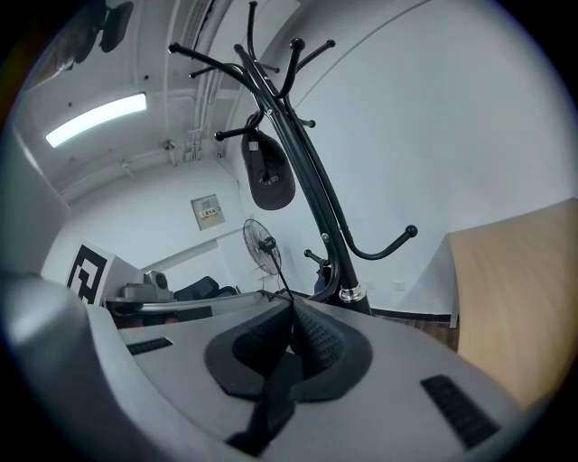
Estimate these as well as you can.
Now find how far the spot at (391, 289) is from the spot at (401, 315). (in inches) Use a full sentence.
Measured point to point, the spot at (401, 315) and the spot at (391, 289) are 12.8 in apart.
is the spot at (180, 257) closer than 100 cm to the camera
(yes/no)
No.
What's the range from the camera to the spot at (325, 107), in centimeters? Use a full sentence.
Looking through the camera, the spot at (325, 107) is about 89.1 cm away.
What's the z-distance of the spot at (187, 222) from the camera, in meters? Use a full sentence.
The spot at (187, 222) is at a depth of 2.069 m.
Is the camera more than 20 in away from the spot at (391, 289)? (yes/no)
Yes.
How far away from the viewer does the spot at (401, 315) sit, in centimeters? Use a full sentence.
Seen from the camera, the spot at (401, 315) lies at a depth of 99.0 cm.
